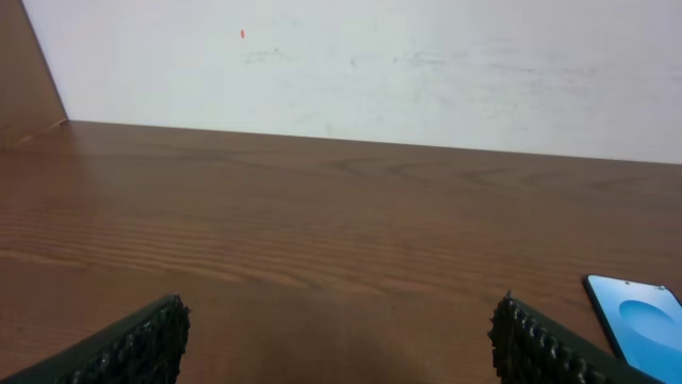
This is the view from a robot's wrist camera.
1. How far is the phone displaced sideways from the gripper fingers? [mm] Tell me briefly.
Estimate: 264mm to the right.
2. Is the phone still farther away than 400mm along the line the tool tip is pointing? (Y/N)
N
